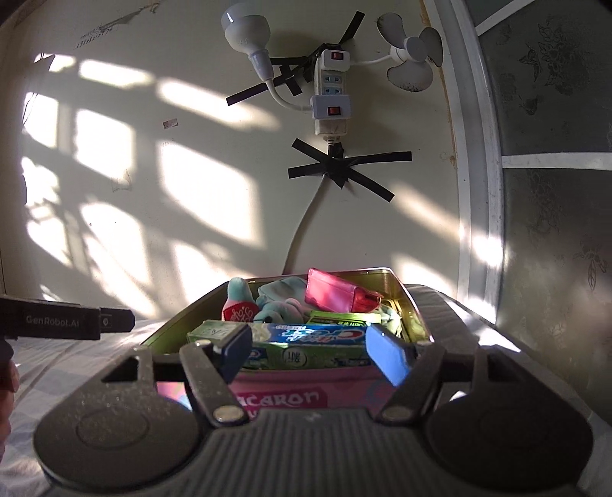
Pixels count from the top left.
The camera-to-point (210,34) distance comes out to 407 mm.
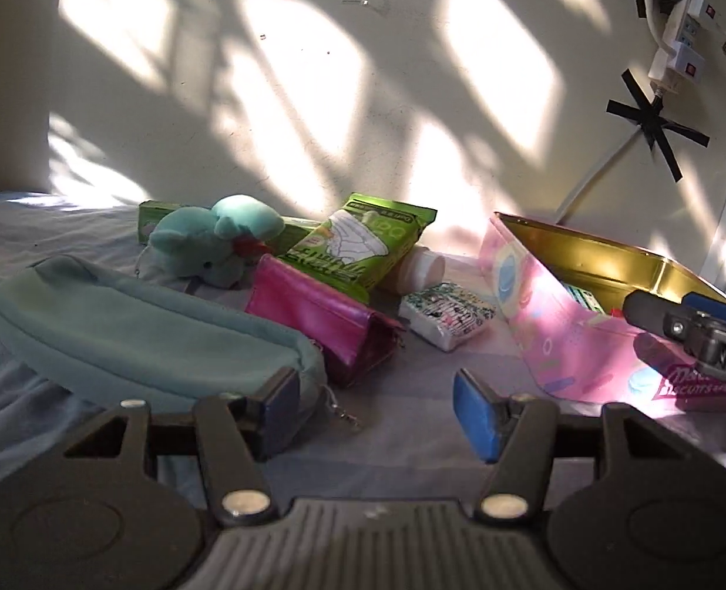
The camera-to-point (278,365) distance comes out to 237 mm.
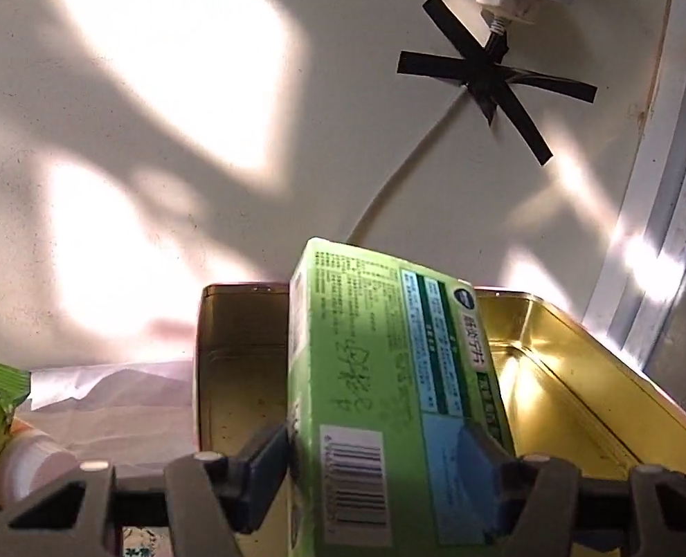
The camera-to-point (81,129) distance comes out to 311 mm.
